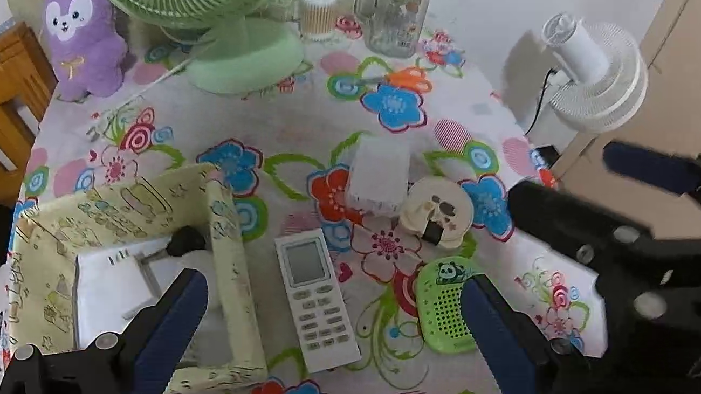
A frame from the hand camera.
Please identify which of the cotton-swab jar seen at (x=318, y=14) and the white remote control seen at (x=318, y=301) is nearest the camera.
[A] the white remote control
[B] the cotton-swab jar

[A]

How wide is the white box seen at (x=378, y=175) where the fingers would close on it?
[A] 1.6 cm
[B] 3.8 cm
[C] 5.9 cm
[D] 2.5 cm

[C]

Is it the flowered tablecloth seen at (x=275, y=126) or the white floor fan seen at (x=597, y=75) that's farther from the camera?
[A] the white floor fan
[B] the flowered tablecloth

[A]

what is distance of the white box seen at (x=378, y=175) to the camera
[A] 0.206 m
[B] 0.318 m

[B]

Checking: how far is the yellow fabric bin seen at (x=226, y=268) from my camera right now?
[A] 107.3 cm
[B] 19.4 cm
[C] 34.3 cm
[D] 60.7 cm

[B]

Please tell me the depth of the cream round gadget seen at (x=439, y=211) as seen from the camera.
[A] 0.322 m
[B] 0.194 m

[A]

